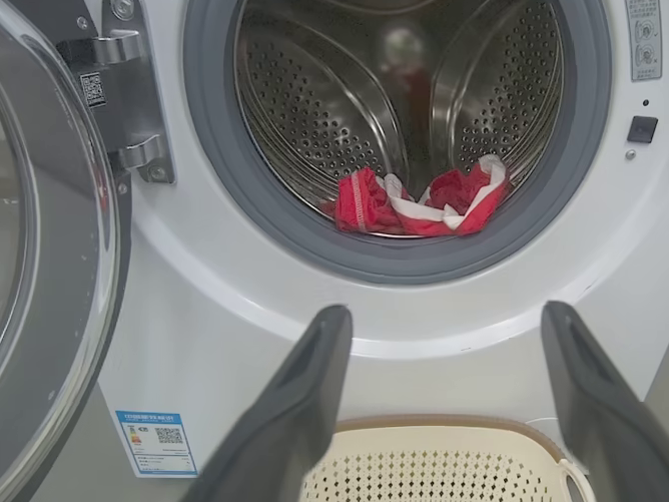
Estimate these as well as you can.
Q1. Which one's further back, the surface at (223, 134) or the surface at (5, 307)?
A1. The surface at (223, 134)

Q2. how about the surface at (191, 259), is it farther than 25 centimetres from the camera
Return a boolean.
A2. True

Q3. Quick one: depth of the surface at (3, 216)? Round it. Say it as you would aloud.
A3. Thirty-two centimetres

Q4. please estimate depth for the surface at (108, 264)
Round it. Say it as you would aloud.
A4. Twenty-nine centimetres

